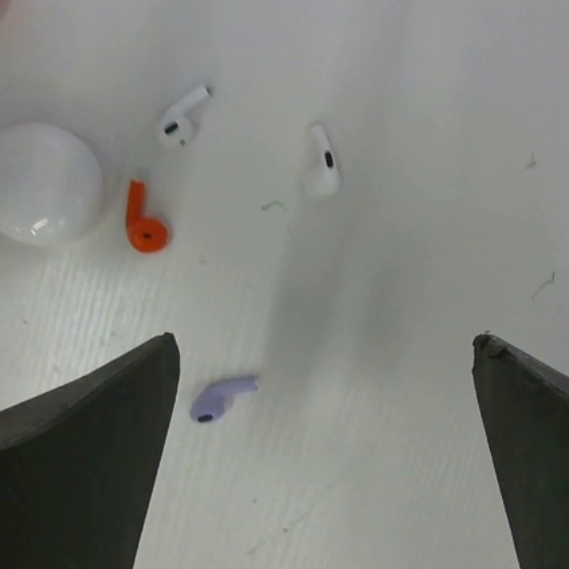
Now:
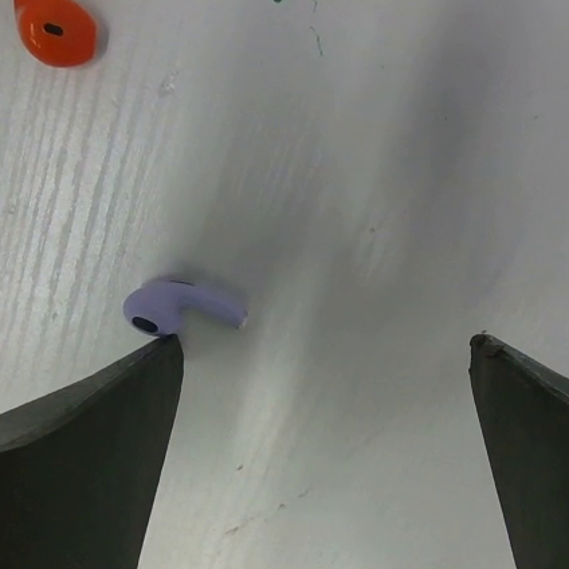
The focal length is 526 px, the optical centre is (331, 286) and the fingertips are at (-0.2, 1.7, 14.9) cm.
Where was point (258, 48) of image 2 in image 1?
[255, 234]
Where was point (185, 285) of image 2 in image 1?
[223, 382]
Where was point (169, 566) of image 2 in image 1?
out of view
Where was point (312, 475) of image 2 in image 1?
[305, 504]
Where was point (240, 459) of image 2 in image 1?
[255, 494]
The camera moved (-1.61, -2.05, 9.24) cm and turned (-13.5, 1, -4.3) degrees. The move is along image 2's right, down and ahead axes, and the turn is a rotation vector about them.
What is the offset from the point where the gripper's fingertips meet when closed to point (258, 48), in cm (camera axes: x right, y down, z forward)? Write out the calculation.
Same point in image 1: (255, 234)
Lens distortion: small
Corrected for the turn = (255, 234) rotated by (13.5, -1, 4.3) degrees = (250, 97)
Shift in y = 97 - 48 = 49 px
Pixels from centre = 97 - 286 = -189 px
Depth = (focal length * move down - pixels from centre * move ahead) / shift = (526 * (-2.05) - (-189) * 9.24) / 49 = (-1078.3 - (-1746.36)) / 49 = 668.06 / 49 = 13.6 cm
Right of the camera = (x - centre x) * depth / focal length = (258 - 331) * 13.6 / 526 = -1.9 cm
Down from the camera = (y - centre y) * depth / focal length = (48 - 286) * 13.6 / 526 = -6.2 cm
Offset = (right, down, depth) - fingertips = (-1.9, -6.2, 13.6) - (-0.2, 1.7, 14.9) = (-1.7, -7.9, -1.3) cm
Between the fingers? no
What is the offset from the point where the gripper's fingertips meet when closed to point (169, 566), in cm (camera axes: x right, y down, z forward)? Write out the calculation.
Same point in image 1: out of view, so can't triangulate
Estimated depth: about 17.5 cm
Right of the camera: about -5.4 cm
Down from the camera: about 9.5 cm
Offset = (right, down, depth) - fingertips = (-5.4, 9.5, 17.5) - (-0.2, 1.7, 14.9) = (-5.2, 7.8, 2.6) cm
Between the fingers? no
